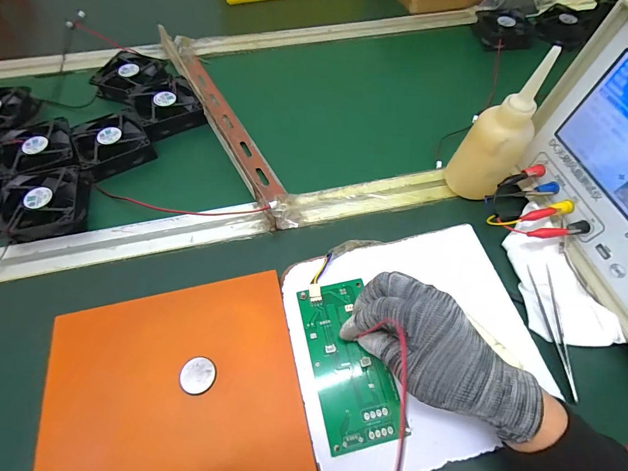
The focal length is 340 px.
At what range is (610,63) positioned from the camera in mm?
280

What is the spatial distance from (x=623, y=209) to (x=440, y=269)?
0.529 feet

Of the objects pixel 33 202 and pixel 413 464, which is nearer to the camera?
pixel 413 464

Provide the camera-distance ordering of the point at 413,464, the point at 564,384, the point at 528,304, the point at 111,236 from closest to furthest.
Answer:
1. the point at 413,464
2. the point at 564,384
3. the point at 528,304
4. the point at 111,236

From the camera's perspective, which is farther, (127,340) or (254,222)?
(254,222)

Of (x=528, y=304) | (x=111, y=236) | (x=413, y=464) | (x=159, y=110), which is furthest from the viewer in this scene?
(x=159, y=110)

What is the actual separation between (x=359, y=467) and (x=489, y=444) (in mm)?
105

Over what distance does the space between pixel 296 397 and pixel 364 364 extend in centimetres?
6.3

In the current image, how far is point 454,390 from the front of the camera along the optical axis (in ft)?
0.755

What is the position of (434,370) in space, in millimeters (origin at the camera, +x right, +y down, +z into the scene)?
(84, 94, 234)

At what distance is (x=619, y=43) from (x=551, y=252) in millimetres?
187

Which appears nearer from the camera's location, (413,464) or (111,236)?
(413,464)

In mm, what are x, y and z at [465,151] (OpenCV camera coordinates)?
(169, -93, 372)

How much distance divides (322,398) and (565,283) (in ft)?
0.860

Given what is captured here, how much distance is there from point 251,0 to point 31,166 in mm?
459

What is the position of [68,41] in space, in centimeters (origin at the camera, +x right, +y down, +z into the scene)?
(-41.0, -32.5, 55.9)

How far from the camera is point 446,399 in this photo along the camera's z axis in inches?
9.13

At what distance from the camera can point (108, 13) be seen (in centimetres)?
57.9

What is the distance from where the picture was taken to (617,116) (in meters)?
0.283

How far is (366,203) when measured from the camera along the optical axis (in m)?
0.398

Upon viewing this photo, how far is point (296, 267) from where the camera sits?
0.335 metres

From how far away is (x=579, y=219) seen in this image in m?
0.333

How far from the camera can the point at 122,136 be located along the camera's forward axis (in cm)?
41.6
